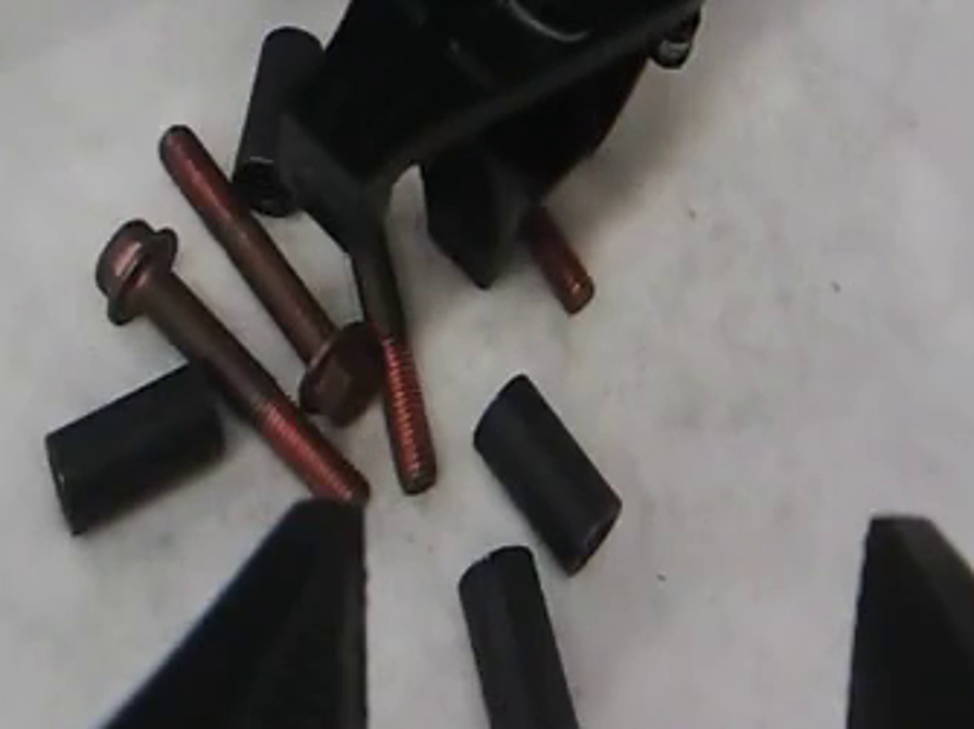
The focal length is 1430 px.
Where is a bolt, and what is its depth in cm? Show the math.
Location: (138, 280)
Edge pixels: (112, 238), (294, 472)
Span in pixels = sqrt((294 - 112)^2 + (472 - 238)^2) = 296 px
Real span: about 5.9 cm
Depth = focal length * real span / span in pixels = 1430 * 5.9 / 296 = 28.5 cm
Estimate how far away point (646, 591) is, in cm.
29.0
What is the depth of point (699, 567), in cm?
29.5
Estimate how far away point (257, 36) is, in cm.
33.9
